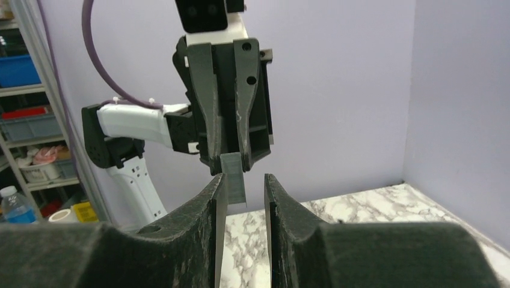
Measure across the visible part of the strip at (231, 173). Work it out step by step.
Real size ≈ 3.1 cm
Edges: (229, 153), (236, 203)
Size in pixels = √((236 - 229)² + (203 - 153)²) = 50 px
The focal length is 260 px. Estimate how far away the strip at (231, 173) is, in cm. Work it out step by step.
Distance = focal length · real size / size in pixels = 260 · 3.1 / 50 = 16.1 cm
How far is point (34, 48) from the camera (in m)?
0.62
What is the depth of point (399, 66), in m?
0.81
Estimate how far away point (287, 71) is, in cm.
76.6
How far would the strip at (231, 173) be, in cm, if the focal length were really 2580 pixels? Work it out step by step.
Distance = focal length · real size / size in pixels = 2580 · 3.1 / 50 = 160.0 cm
